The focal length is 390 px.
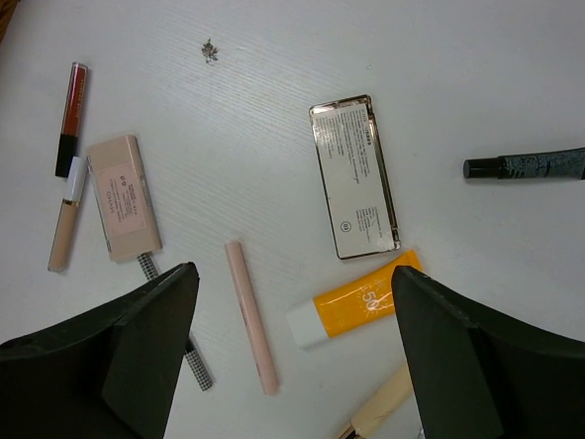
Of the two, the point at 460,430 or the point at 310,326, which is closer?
the point at 460,430

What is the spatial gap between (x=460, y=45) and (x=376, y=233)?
170 millimetres

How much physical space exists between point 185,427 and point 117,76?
315mm

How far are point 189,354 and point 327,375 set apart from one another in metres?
0.117

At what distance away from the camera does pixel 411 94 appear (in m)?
0.320

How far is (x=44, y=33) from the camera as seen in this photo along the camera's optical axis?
0.357 meters

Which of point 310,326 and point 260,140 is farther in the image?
point 260,140

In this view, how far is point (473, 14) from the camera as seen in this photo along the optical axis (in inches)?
12.44

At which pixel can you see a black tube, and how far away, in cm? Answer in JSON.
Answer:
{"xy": [533, 164], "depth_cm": 29.4}

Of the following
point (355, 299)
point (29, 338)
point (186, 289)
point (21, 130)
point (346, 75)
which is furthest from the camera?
point (21, 130)

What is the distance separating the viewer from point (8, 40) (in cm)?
36.0

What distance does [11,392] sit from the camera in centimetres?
5.5

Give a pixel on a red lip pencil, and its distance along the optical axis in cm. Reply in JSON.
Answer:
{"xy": [71, 116], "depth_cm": 34.3}

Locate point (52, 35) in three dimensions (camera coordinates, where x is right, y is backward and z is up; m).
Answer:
(-0.221, -0.356, 0.170)

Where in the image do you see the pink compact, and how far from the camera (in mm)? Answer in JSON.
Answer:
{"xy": [123, 196], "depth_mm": 335}

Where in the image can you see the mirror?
(354,175)

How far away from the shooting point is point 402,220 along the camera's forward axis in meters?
0.318

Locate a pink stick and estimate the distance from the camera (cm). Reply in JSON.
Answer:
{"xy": [251, 318], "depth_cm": 32.4}

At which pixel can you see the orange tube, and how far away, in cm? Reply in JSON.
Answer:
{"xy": [360, 310], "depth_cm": 30.5}

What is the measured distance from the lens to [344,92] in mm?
326

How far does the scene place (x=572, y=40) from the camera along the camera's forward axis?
0.308 meters

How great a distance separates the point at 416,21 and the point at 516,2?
0.080 metres

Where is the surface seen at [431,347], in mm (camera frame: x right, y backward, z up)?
(37, -104, -34)
